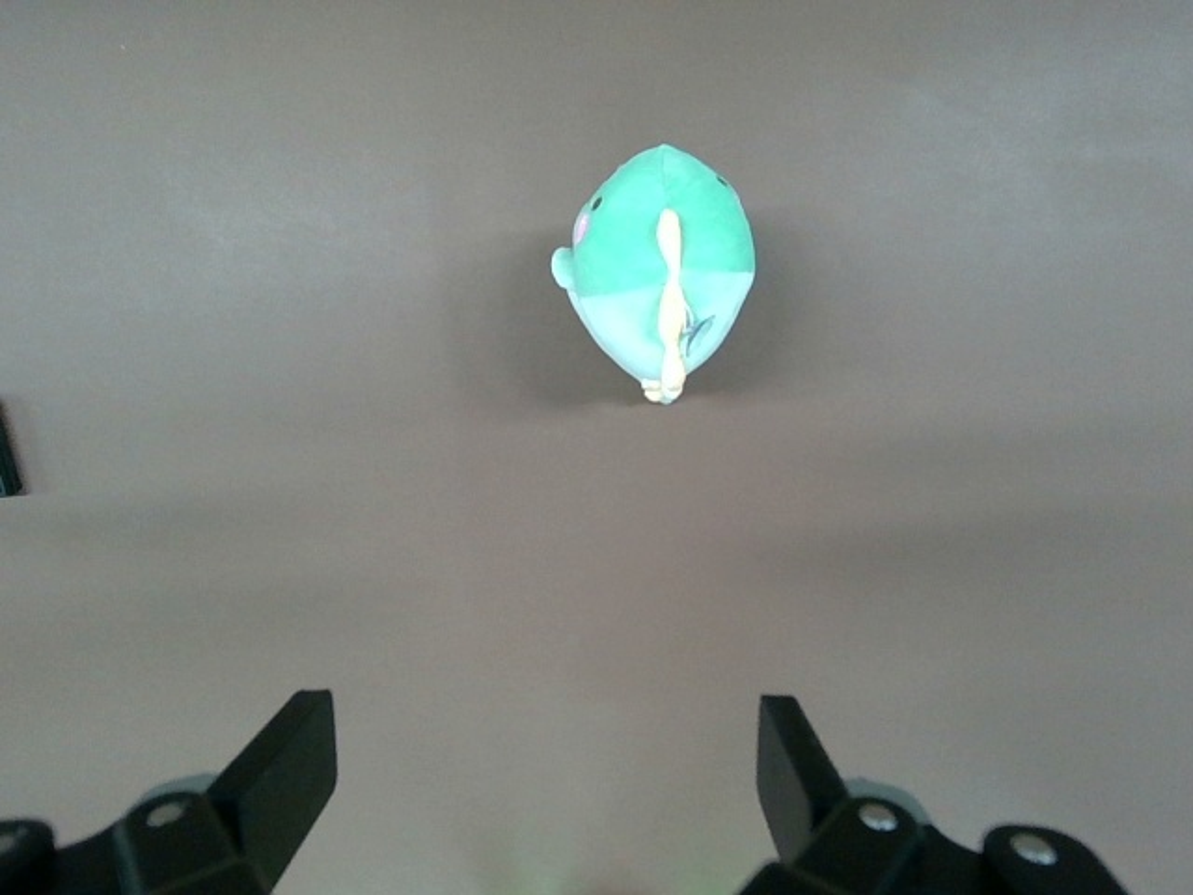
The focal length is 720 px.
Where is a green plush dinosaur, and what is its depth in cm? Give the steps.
Location: (664, 269)
Endpoints: (595, 341), (730, 184)
Span in the image = sqrt((730 - 595)^2 + (341 - 184)^2) = 207 px
True span: about 11.4 cm
Distance = focal length * true span / span in the image = 720 * 11.4 / 207 = 39.7 cm
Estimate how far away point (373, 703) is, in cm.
62.9
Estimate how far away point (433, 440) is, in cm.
58.1
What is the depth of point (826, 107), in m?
0.52
